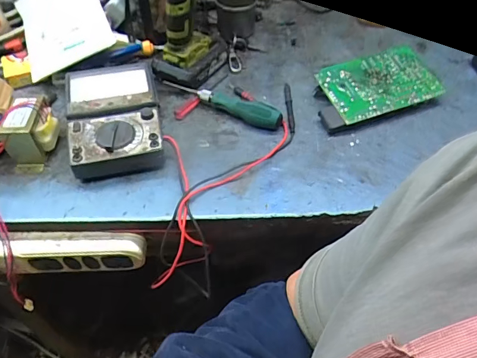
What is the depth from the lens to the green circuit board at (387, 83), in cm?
58.6
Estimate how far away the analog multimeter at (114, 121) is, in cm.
52.6
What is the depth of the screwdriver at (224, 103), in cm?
56.7
